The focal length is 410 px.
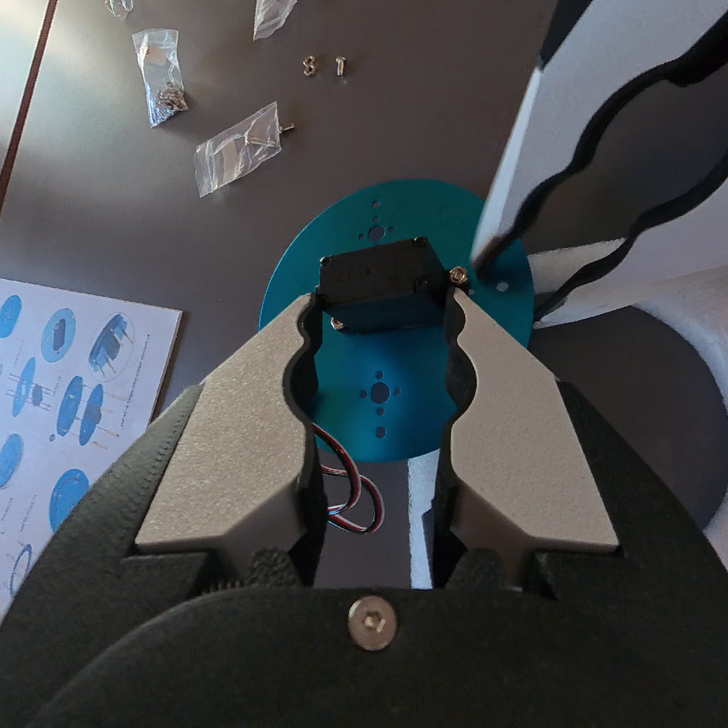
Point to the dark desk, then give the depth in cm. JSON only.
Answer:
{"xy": [191, 18], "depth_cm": 30.3}

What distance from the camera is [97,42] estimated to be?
1.206 feet

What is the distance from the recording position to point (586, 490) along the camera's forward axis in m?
0.069

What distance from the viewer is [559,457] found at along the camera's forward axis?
7.5cm

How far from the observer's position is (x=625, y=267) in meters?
0.109

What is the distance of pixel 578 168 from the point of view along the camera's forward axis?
109 mm

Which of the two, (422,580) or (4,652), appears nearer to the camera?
(4,652)

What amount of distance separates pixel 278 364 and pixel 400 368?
0.067 m

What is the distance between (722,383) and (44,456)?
1.220ft

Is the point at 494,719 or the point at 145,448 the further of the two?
the point at 145,448

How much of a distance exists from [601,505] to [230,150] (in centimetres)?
27.4

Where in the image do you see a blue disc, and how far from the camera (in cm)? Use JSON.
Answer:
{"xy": [375, 396], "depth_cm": 16.1}

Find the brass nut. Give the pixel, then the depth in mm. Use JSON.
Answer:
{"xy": [457, 275], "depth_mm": 149}

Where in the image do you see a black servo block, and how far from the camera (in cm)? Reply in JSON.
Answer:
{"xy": [379, 286], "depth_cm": 13.5}

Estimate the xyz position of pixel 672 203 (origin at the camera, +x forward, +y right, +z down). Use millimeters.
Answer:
(103, 83, -43)

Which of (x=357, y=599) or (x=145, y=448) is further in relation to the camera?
(x=145, y=448)

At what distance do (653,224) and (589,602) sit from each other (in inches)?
3.68

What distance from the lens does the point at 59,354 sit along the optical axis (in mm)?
308

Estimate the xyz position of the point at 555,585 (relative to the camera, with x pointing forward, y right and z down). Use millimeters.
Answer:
(59, 27, 30)

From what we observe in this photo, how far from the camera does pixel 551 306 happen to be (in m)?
0.132

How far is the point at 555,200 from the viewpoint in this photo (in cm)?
15.9
